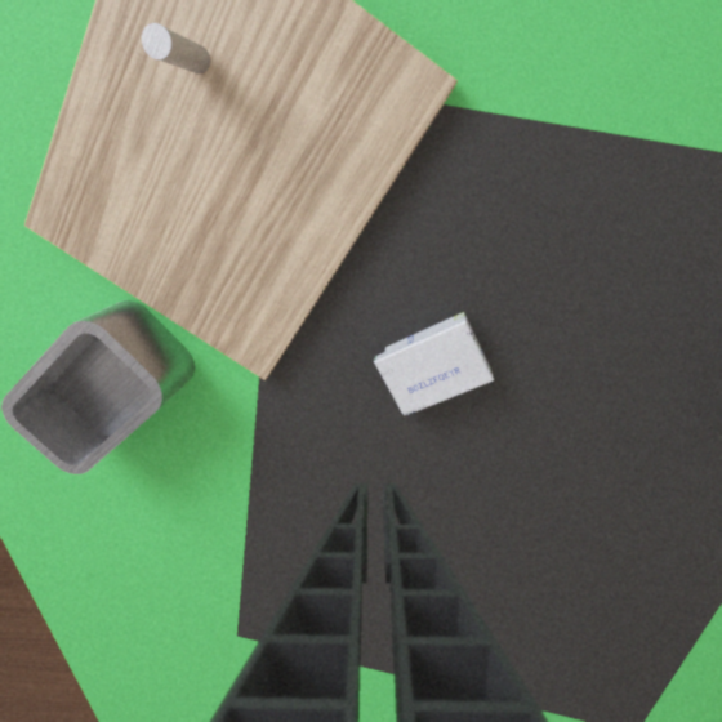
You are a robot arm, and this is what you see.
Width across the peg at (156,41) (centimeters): 1.2
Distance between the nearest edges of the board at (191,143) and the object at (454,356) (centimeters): 4.5
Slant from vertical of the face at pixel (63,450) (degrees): 1
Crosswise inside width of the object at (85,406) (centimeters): 5.1
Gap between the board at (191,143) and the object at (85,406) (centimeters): 0.8
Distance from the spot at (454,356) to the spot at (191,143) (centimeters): 17.5
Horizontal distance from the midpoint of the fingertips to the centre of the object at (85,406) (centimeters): 18.5
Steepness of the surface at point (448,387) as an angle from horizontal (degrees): 0
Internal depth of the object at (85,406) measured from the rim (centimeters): 3.4
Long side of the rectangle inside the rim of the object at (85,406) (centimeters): 8.7
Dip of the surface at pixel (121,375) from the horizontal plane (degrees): 0
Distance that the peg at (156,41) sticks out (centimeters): 3.8
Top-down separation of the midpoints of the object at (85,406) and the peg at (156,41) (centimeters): 19.2
